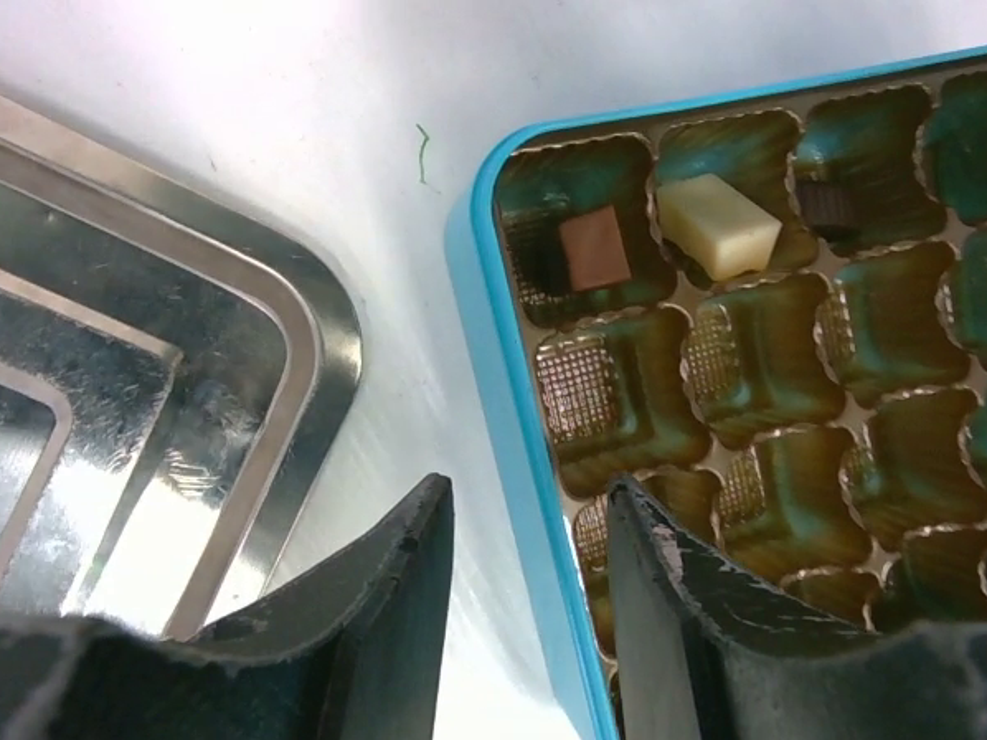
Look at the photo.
> The chocolate located at (591, 238) less wide than 3 centimetres? Answer yes or no.
yes
